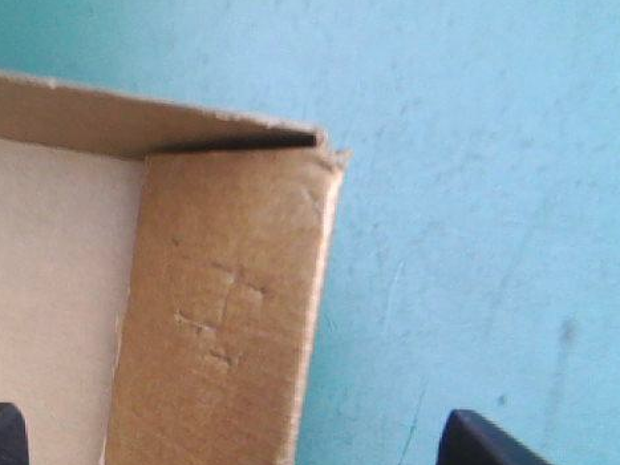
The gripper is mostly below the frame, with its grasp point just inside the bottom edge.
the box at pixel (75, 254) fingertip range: 6.5 inches
